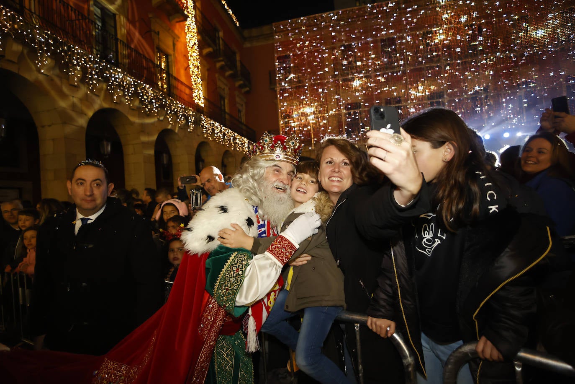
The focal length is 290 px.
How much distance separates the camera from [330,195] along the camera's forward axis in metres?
2.37

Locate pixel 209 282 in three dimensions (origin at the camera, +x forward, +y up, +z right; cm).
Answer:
(199, -61, -53)

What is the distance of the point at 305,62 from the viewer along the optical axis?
874 cm

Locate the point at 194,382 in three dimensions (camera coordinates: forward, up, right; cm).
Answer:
(198, -129, -63)

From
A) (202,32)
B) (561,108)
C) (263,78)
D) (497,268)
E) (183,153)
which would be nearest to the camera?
(497,268)

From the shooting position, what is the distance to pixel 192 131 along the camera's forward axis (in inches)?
539

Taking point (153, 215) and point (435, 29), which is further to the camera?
point (435, 29)

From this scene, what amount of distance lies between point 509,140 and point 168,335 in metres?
10.1

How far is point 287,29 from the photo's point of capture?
28.9ft

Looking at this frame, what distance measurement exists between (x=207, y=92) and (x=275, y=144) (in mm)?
16301

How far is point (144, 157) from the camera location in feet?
33.7

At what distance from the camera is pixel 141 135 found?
1023cm

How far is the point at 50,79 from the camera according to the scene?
708cm

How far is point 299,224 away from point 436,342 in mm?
1064

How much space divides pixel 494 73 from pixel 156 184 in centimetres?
1340

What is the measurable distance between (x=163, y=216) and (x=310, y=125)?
17.3 feet

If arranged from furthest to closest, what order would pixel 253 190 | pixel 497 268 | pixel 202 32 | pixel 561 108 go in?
pixel 202 32 → pixel 561 108 → pixel 253 190 → pixel 497 268

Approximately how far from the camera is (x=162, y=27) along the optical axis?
42.5ft

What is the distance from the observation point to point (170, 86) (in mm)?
13094

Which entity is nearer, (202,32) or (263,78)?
(202,32)

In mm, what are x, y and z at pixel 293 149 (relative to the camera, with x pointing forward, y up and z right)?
(2893, 419, 64)

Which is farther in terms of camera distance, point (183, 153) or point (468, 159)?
point (183, 153)

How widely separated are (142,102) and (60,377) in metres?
9.77
